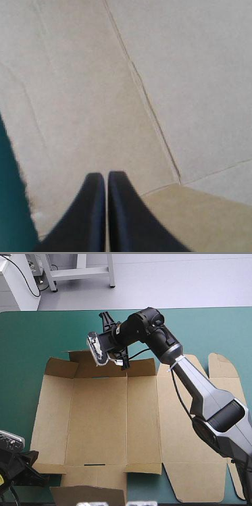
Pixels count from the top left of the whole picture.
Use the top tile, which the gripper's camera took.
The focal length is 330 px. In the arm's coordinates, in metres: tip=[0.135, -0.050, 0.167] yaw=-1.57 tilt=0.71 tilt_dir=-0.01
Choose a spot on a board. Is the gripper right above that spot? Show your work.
Board: at (93, 65)
Going straight down, the gripper lands at: (105, 209)
Error right in the image ≈ -0.006 m
Error up in the image ≈ 0.090 m
Image right, in the arm's axes = (cos(yaw), sin(yaw)) = (cos(-1.57), sin(-1.57)) = (0.001, -1.000)
Image up, in the arm's axes = (-sin(yaw), cos(yaw)) = (1.000, 0.001)
Move = error right · image right + error up · image up = -0.006 · (0.001, -1.000) + 0.090 · (1.000, 0.001) = (0.090, 0.006) m
Target = tip + move = (0.135, -0.050) + (0.090, 0.006) = (0.225, -0.044) m
Length of the move = √(0.090² + 0.006²) = 0.090 m
Lined up (within 0.02 m)? 0.090 ≥ 0.02, so no
